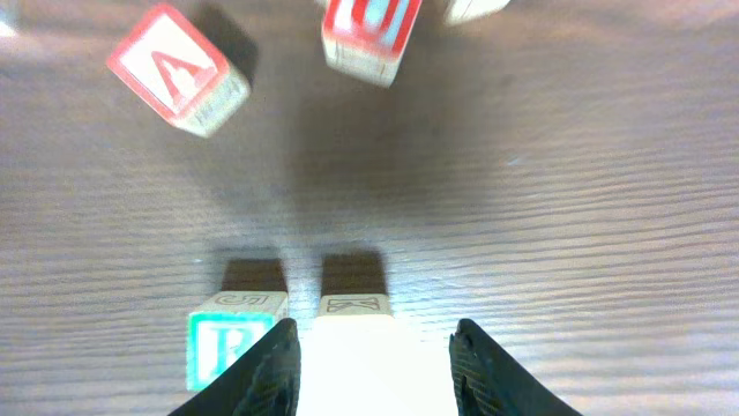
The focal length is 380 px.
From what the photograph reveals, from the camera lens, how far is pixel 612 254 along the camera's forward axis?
0.561ft

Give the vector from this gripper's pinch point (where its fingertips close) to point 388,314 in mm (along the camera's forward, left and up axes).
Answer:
(44, -7, -6)

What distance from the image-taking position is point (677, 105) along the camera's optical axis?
170 mm

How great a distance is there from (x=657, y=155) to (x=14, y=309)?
11.45 inches

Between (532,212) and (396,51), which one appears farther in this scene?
(532,212)

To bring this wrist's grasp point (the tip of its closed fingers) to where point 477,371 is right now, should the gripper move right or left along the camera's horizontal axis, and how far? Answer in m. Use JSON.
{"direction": "right", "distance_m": 0.020}

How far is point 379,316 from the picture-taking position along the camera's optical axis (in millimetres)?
137

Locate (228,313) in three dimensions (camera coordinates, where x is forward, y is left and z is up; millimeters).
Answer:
(133, 51, -37)

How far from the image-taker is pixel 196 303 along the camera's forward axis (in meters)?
0.162

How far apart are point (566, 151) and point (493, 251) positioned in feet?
0.182

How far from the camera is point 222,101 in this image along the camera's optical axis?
0.476 ft

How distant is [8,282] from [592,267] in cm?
25.5

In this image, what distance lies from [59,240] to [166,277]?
4.7 centimetres

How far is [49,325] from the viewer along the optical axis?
159 millimetres

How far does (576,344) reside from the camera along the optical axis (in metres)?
0.172

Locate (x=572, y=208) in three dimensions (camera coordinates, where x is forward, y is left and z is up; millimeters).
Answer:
(169, -91, 0)

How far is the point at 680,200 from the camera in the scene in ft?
0.563

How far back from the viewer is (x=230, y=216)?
161 millimetres

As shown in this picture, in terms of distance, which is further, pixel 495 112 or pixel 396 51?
pixel 495 112

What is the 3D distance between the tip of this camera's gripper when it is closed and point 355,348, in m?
0.045

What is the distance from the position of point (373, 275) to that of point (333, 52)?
0.094 meters

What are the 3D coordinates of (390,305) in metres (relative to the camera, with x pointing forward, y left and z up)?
(0.151, -0.007, -0.039)

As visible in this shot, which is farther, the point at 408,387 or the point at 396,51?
the point at 408,387

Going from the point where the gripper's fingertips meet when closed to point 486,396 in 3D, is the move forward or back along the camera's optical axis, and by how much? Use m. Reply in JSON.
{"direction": "back", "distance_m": 0.033}

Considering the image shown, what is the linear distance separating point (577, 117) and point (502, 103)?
35 mm
